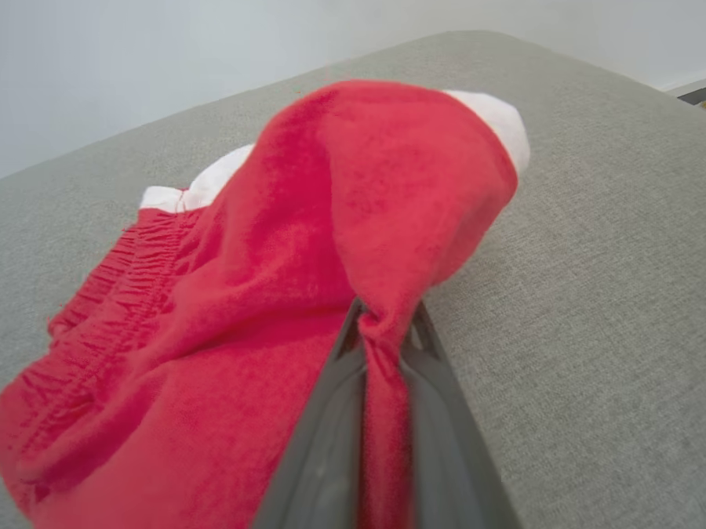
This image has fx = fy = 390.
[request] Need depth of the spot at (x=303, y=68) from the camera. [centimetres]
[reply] 58.0
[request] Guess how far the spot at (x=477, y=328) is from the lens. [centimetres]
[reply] 15.3
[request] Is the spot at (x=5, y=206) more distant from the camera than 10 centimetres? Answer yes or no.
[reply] yes
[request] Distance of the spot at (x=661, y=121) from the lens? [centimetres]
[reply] 23.8
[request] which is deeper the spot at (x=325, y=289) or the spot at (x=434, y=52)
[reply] spot at (x=434, y=52)
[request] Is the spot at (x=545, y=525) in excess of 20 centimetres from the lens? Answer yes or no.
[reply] no
